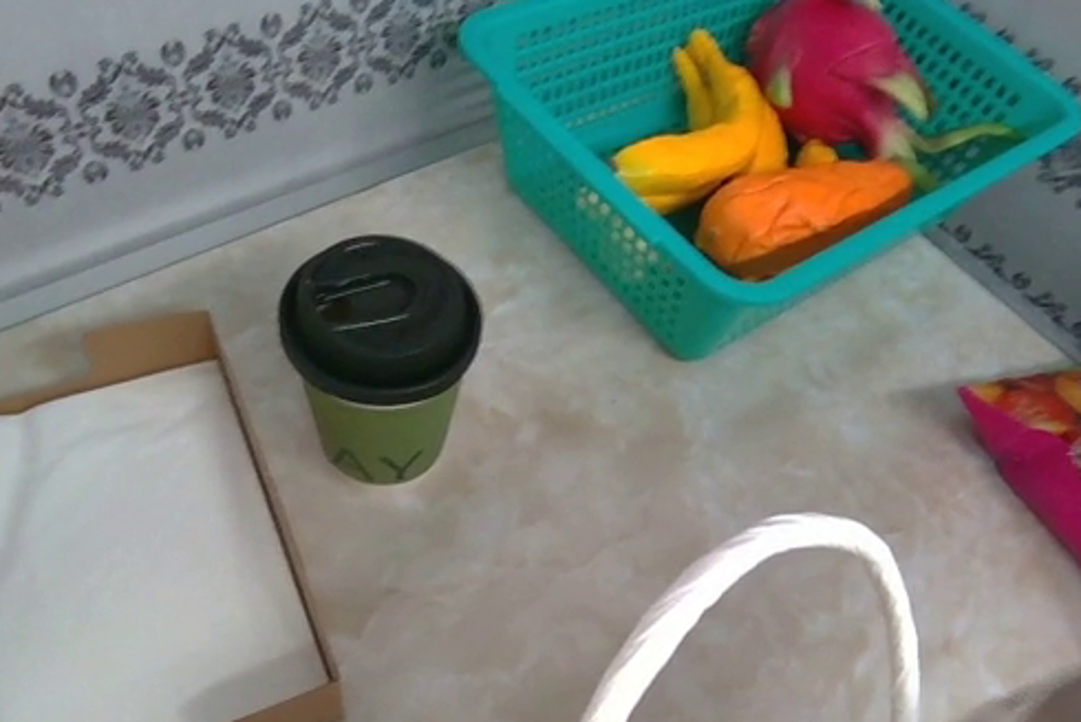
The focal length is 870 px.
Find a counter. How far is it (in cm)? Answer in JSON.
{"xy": [740, 440], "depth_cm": 51.5}
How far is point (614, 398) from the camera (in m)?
0.52
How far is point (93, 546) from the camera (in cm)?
39.9
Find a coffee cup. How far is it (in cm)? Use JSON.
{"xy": [380, 354], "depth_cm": 35.6}
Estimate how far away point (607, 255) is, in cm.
53.3
